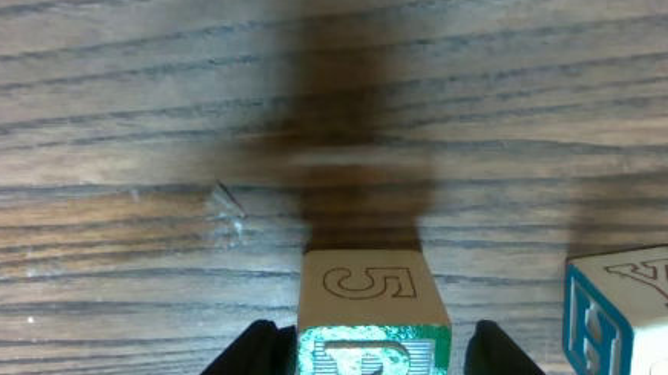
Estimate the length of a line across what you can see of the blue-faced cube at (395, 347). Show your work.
Real size ≈ 2.7 cm
Endpoints: (299, 347), (449, 347)
Size in pixels = 449 - 299 = 150 px
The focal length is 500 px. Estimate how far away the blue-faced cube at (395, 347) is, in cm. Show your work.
Distance from the camera = focal length * real size / size in pixels = 500 * 2.7 / 150 = 9.0 cm
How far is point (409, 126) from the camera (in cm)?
11.3
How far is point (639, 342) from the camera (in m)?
0.10
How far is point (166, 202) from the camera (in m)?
0.12
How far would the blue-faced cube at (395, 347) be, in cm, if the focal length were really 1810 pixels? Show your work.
Distance from the camera = focal length * real size / size in pixels = 1810 * 2.7 / 150 = 32.6 cm
